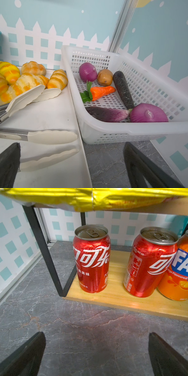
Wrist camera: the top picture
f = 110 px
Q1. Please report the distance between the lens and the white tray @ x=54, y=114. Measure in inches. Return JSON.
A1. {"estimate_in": 10}

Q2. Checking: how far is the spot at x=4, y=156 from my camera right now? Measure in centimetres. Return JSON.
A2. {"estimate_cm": 7}

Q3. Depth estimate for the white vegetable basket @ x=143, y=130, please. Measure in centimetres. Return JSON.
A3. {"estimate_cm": 16}

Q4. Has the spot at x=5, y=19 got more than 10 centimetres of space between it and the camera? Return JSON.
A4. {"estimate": true}

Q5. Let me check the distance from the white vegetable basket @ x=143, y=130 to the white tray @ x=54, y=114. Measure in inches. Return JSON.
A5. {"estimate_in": 7}

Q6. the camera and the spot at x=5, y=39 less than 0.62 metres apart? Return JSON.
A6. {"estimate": true}

